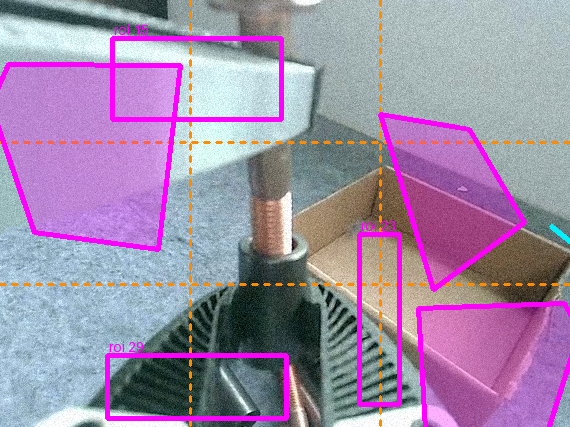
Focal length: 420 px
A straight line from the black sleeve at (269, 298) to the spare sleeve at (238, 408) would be 12.4 cm long.
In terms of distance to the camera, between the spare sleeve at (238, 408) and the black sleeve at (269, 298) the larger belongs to the spare sleeve.
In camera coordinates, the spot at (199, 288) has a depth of 29.1 cm.
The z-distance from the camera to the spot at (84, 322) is 26.0 cm.
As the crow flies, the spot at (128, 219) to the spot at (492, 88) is 36.3 cm.
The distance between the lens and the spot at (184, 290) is 28.8 cm.
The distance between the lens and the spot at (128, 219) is 34.9 cm.
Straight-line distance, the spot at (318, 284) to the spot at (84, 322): 19.6 cm.
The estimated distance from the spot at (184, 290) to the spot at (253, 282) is 19.2 cm.
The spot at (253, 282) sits 10.9 cm from the camera.
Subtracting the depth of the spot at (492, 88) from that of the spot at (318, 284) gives -28.7 cm.
